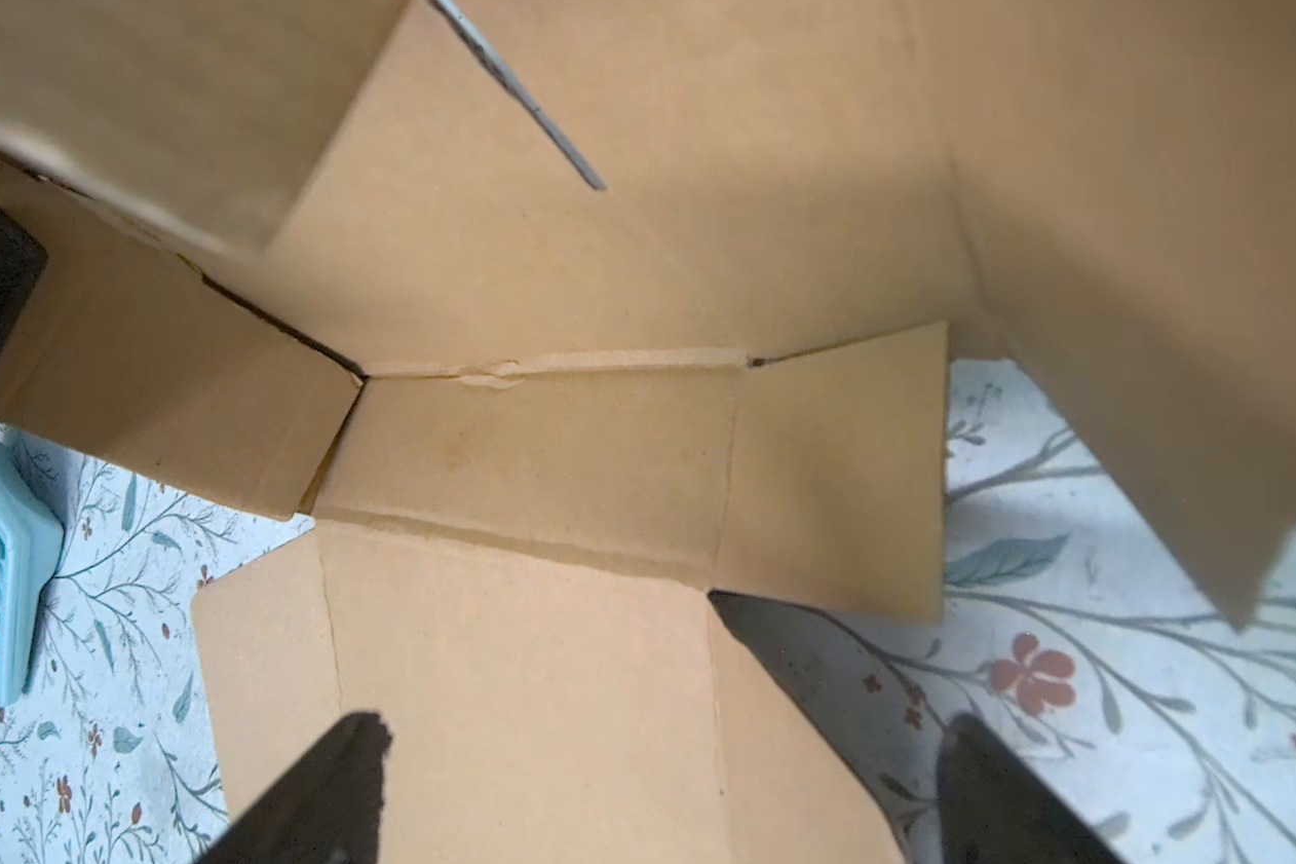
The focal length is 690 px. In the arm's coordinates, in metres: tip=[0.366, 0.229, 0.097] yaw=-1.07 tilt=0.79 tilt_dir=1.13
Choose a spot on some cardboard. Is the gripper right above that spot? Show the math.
Cardboard: at (630, 828)
Where the gripper would land: (847, 635)
Offset right in the picture ≈ -0.042 m
Offset up in the picture ≈ -0.039 m
Picture right, in the arm's axes = (cos(yaw), sin(yaw)) = (cos(-1.07), sin(-1.07)) = (0.480, -0.877)
Picture up, in the arm's axes = (-sin(yaw), cos(yaw)) = (0.877, 0.480)
Move = offset right · picture right + offset up · picture up = -0.042 · (0.480, -0.877) + (-0.039) · (0.877, 0.480) = (-0.054, 0.018) m
Goal = tip + move = (0.366, 0.229) + (-0.054, 0.018) = (0.312, 0.247) m
Length of the move = √((-0.054)² + 0.018²) = 0.057 m
Lined up (within 0.02 m)? 0.057 ≥ 0.02, so no
